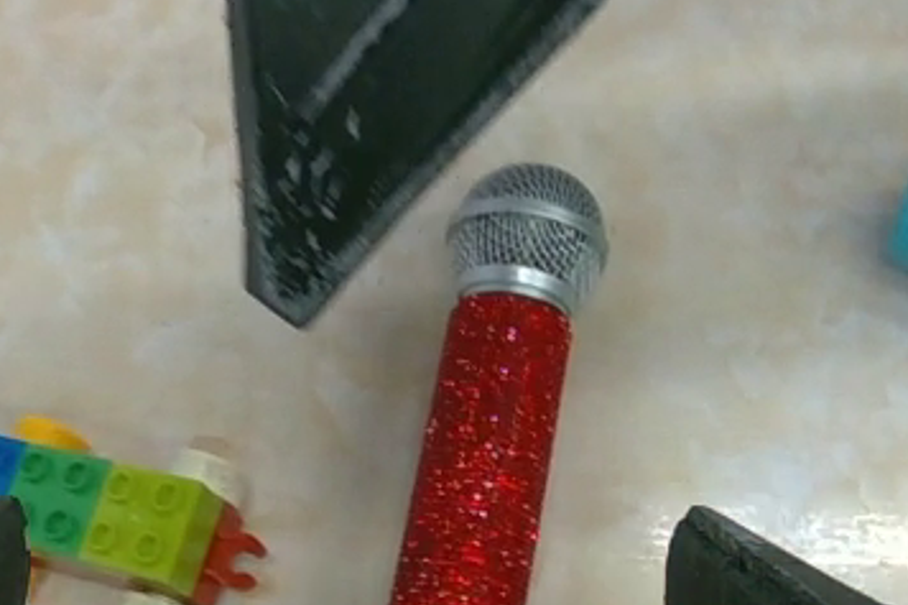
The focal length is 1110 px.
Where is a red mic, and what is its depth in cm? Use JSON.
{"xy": [529, 246], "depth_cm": 33.6}
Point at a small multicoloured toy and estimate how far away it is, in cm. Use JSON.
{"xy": [123, 522], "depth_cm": 33.2}
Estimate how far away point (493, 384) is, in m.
0.33
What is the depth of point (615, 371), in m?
0.36
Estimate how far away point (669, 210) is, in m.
0.38
